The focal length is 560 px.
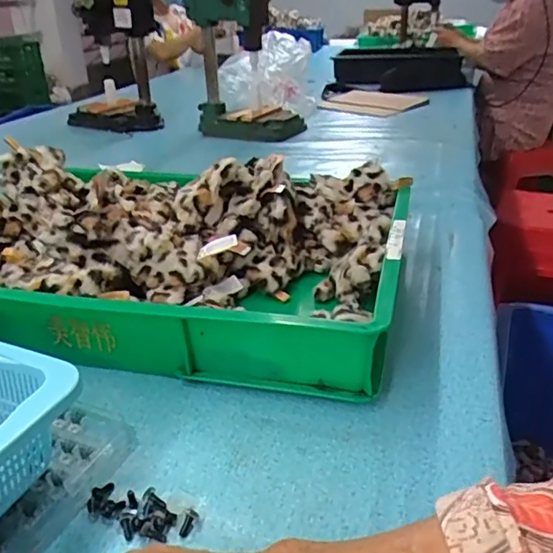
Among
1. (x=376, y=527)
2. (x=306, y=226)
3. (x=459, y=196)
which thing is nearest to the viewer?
(x=376, y=527)

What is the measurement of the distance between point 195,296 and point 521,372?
0.598 metres

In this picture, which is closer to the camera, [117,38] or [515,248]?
[117,38]

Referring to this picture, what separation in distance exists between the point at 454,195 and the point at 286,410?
554mm

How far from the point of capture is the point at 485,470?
0.410 meters

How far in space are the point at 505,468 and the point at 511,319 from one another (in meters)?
0.515

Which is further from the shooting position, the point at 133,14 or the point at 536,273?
the point at 536,273

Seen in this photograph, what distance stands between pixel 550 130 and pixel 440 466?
85.95 inches

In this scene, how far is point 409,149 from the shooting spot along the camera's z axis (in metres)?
1.157

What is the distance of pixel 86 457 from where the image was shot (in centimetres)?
42.6

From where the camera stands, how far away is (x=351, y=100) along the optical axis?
1555mm

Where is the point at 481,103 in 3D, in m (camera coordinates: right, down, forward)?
(0.721, -0.610, 1.979)

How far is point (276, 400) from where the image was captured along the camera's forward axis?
0.481m

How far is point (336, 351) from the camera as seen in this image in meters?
0.447

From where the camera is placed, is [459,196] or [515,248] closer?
[459,196]

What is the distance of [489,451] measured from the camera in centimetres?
42.3

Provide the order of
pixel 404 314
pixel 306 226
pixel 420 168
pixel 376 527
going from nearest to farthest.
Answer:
pixel 376 527
pixel 404 314
pixel 306 226
pixel 420 168

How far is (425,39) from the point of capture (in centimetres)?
197.7

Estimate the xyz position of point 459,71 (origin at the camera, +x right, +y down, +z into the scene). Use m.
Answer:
(0.572, -0.643, 1.758)

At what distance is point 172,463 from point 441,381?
0.789 ft

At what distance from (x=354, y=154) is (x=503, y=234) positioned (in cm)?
49.4

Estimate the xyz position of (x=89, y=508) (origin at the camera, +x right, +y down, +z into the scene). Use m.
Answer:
(-0.128, 0.159, 0.385)

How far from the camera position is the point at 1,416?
41.0 cm
